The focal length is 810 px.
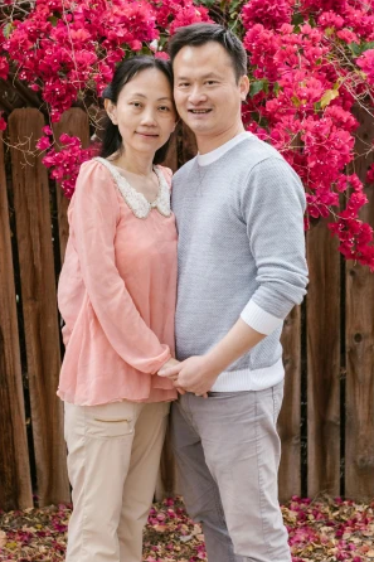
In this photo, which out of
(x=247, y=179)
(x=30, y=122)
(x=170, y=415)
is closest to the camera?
(x=247, y=179)

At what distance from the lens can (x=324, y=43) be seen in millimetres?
3193

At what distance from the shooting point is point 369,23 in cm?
316

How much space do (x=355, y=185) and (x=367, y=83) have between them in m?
0.38

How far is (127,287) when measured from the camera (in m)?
2.36

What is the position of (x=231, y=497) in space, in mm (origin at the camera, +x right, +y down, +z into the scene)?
(130, 639, 2394)

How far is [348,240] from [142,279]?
1.29 meters

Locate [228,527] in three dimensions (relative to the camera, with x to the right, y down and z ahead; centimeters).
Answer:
(12, 73, 242)

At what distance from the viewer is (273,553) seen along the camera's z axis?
7.92ft

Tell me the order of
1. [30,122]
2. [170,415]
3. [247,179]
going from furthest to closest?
[30,122], [170,415], [247,179]

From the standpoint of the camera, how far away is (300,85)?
2.84 meters

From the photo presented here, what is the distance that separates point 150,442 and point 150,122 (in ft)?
3.24

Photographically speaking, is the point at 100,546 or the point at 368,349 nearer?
the point at 100,546

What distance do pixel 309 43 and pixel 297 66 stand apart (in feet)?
0.35

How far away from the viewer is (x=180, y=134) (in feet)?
11.4

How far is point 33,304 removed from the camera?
11.5 ft

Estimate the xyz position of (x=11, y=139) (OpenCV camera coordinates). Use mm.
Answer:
(-728, -589, 3373)

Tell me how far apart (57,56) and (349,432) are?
84.5 inches

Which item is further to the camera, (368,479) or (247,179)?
(368,479)

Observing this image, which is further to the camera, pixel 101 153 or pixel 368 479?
pixel 368 479

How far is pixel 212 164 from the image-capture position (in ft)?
7.79

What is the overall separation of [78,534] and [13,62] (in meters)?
1.98

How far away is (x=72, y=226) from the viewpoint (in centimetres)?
241
